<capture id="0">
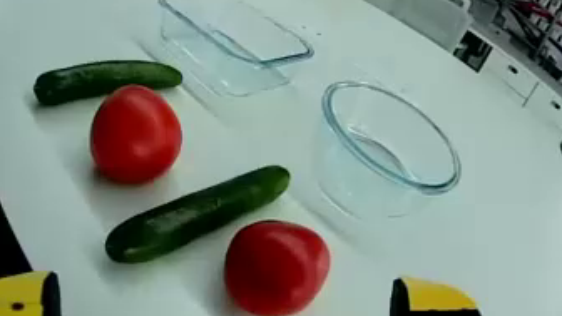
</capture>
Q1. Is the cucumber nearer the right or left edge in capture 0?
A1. left

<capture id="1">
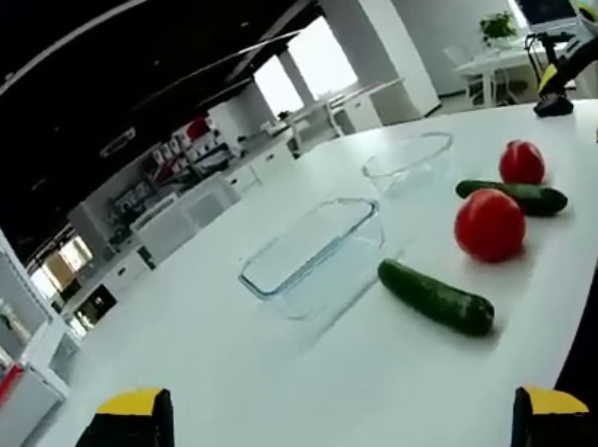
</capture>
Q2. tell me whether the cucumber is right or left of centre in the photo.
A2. right

